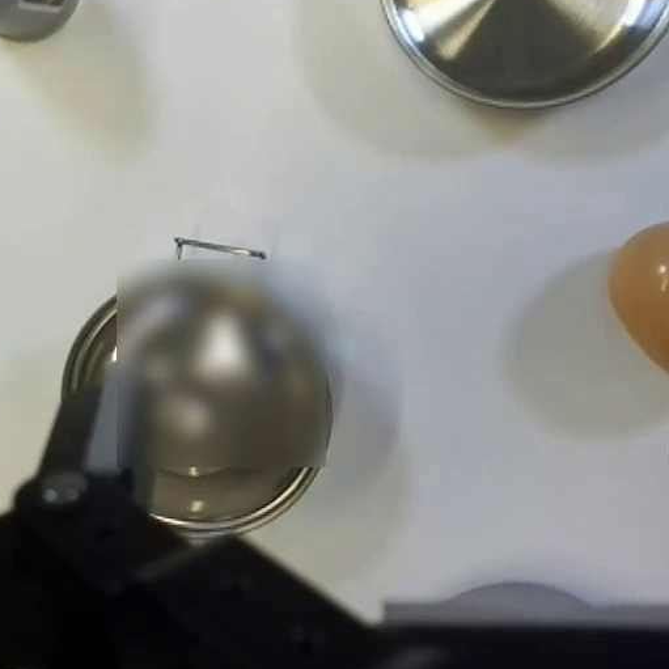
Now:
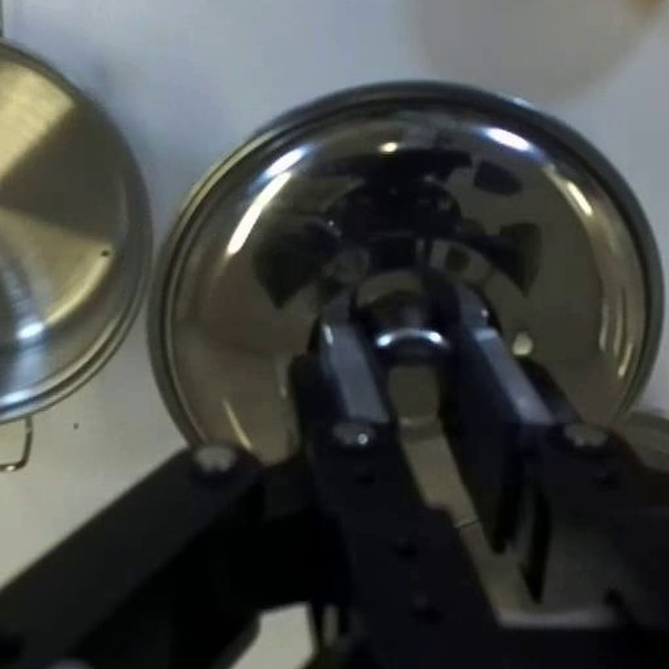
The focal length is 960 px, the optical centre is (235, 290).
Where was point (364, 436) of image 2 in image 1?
on the gripper
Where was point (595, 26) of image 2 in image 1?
[649, 384]
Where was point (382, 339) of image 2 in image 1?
moved
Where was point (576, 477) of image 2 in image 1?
on the gripper
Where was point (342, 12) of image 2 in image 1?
[473, 331]
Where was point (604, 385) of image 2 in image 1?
hidden
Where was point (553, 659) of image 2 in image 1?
on the gripper
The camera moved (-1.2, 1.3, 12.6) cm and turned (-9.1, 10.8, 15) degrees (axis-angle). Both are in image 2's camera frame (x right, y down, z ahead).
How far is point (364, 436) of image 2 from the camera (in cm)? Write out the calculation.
Same point in image 1: it moves with the camera, so can't triangulate
Depth ≈ 12.9 cm
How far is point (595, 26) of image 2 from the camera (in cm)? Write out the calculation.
Same point in image 1: (649, 384)
Lens distortion: small
Corrected for the turn = (649, 384) rotated by (9.1, -10.8, -15) degrees = (442, 150)
Shift in x = 442 - 595 = -153 px
Pixels from centre = 442 - 235 = 207 px
Depth = (focal length * move right - pixels from centre * move ahead) / shift = (960 * (-1.2) - 207 * 12.6) / (-153) = (-1152 - 2608.2) / (-153) = -3760.2 / (-153) = 24.6 cm
